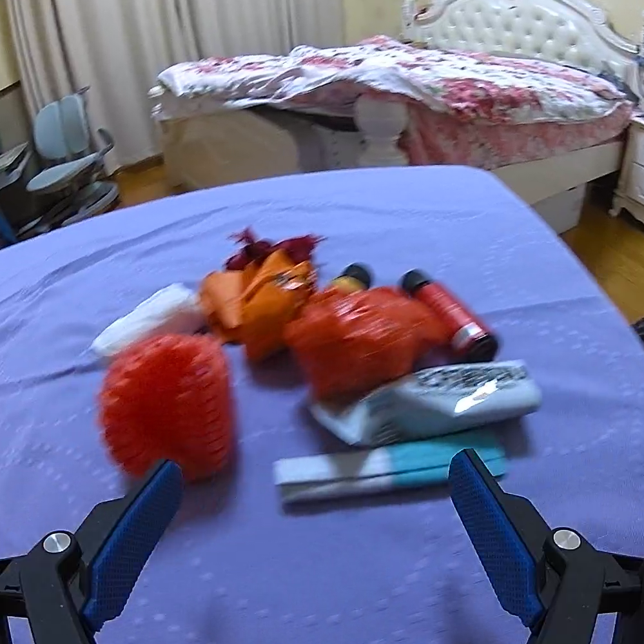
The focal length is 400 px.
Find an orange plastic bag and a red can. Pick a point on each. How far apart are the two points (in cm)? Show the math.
Orange plastic bag: at (353, 343), depth ≈ 15.2 cm
Red can: at (471, 337), depth ≈ 17.8 cm
Difference in the image plane ≈ 6.0 cm
Depth difference = 17.8 − 15.2 = 2.6 cm
Total distance = √(difference in the image plane² + depth difference²) = √(6.0² + 2.6²) = 6.5 cm
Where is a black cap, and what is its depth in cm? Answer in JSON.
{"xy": [414, 278], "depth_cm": 21.8}
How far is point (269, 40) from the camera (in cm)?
227.5
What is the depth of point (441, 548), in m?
0.13
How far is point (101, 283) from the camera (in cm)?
29.5
